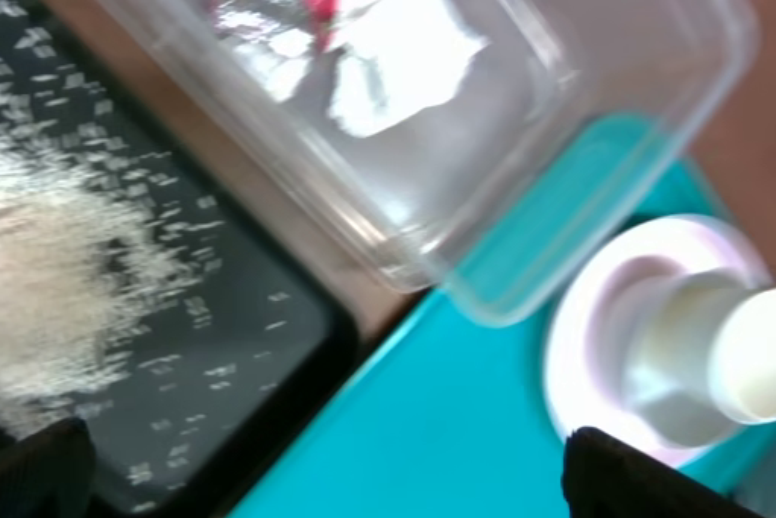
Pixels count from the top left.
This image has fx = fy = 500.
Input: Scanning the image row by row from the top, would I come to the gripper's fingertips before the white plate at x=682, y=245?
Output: No.
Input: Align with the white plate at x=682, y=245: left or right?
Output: Going by the photo, right.
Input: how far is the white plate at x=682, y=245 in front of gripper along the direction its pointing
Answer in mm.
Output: Looks like 249 mm.
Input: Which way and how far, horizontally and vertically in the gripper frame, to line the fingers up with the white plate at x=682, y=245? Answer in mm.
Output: It's 249 mm to the right and 63 mm down.
